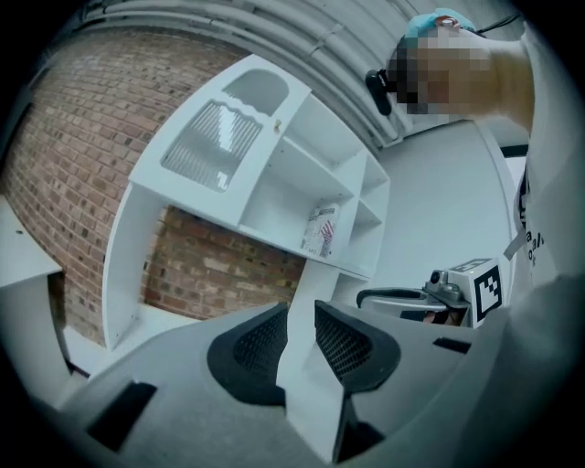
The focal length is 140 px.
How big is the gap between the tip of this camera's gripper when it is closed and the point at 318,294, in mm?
496

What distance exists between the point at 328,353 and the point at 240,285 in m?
0.639

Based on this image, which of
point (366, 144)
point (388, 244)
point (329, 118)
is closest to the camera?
point (329, 118)

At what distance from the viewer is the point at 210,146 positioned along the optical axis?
27.8cm

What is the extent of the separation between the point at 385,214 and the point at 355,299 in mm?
506

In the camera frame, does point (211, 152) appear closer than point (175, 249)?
Yes

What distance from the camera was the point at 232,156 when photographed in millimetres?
306

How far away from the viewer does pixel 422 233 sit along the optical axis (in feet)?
2.488

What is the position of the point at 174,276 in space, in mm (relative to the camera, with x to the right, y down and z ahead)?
(-526, 183, 468)

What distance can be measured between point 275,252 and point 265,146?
0.498m

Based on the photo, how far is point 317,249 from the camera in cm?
57.2

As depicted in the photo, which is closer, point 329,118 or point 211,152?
point 211,152

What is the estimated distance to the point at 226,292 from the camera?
0.584 m

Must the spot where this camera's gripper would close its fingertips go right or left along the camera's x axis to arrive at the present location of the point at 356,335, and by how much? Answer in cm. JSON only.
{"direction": "right", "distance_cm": 2.2}

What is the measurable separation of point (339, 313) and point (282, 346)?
56mm

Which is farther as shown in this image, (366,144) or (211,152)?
(366,144)

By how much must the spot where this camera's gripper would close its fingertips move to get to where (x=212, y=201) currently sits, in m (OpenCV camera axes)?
(-0.199, -0.128, 0.173)

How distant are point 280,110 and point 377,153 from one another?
4.533 ft

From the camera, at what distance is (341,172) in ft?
2.349

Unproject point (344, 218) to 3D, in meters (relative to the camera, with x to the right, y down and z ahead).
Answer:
(0.207, -0.070, 0.579)

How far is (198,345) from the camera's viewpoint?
0.046 metres

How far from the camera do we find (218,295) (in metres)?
0.563

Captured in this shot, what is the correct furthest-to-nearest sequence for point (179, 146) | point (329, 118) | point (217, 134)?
point (329, 118), point (217, 134), point (179, 146)

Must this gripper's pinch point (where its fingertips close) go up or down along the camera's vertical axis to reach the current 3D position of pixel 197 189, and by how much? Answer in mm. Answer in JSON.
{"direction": "up", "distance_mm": 154}

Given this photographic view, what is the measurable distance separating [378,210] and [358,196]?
0.882 ft

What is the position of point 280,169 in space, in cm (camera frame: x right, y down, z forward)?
(-7.0, -28.0, 56.4)

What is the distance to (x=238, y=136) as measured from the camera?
12.15 inches
